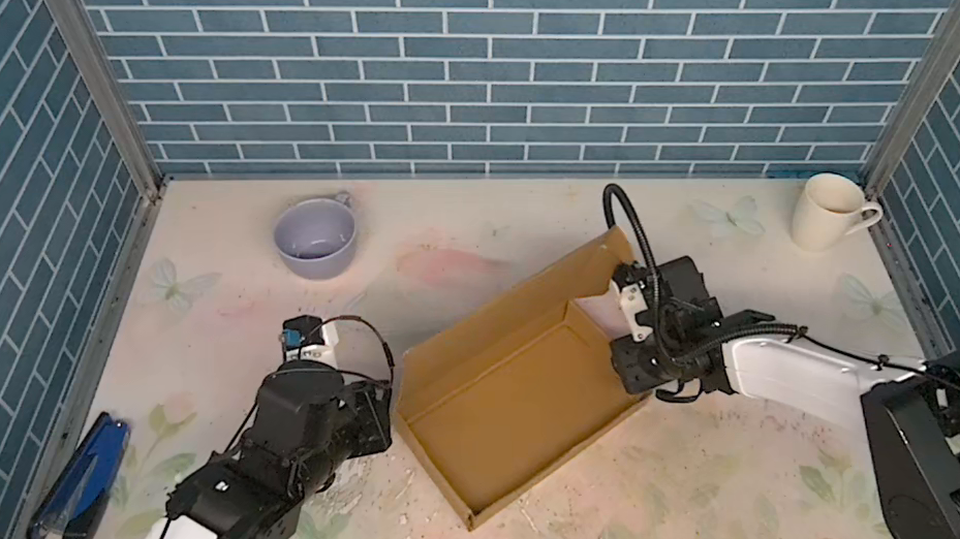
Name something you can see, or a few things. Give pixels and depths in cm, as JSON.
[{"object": "blue stapler", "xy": [73, 508], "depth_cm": 87.3}, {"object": "white ceramic mug", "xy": [832, 208], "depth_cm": 108.4}]
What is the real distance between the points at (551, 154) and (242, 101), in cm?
49.6
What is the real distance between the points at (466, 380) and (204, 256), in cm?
45.5
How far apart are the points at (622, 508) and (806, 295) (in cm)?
44.0
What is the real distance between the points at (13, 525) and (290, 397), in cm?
56.2
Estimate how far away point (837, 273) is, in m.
1.12
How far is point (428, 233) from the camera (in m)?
1.18
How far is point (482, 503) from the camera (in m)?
0.85
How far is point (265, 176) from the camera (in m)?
1.28
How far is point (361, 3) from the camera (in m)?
1.04
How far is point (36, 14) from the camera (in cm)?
97.9
